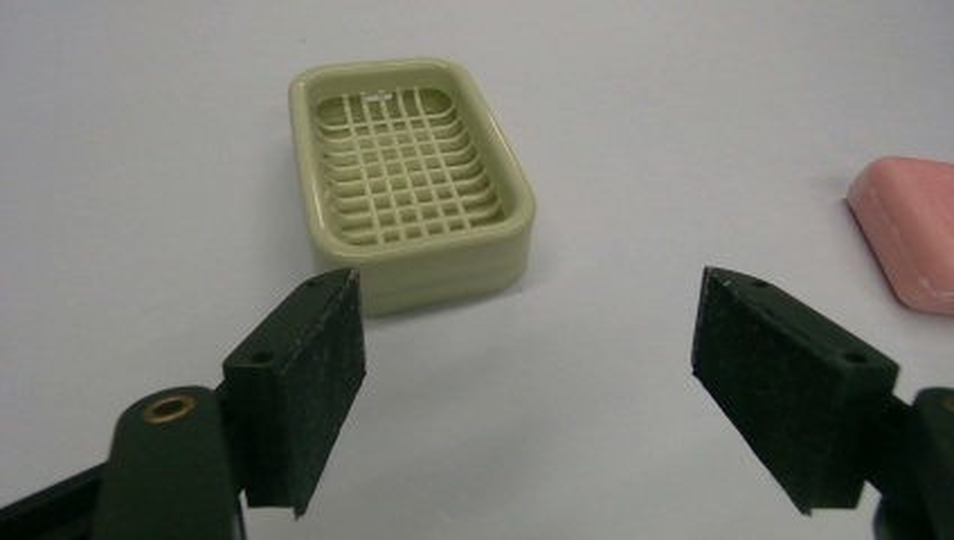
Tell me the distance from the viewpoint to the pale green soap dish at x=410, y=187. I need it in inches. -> 8.0 inches
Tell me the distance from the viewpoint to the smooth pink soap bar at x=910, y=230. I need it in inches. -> 8.2 inches
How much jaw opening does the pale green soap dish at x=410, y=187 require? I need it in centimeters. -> 8.3 centimeters
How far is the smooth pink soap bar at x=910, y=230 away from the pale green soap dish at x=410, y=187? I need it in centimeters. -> 21.4 centimeters
